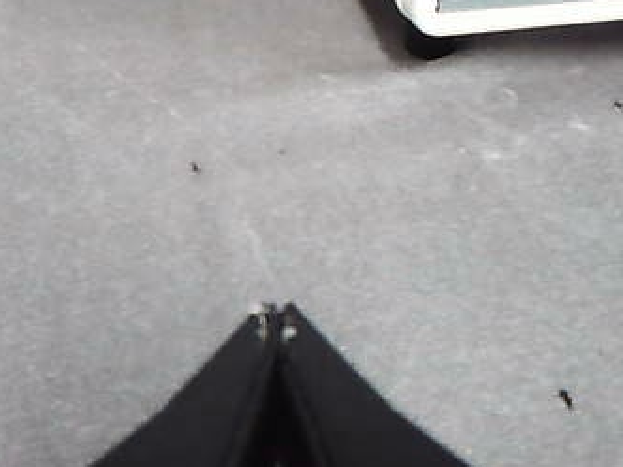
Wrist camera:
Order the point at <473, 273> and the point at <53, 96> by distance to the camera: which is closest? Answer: point at <473, 273>
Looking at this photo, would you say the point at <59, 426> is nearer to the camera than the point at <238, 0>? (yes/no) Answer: yes
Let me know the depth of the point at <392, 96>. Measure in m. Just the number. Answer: 0.288
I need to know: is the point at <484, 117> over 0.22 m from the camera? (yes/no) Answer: yes
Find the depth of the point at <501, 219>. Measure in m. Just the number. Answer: 0.253
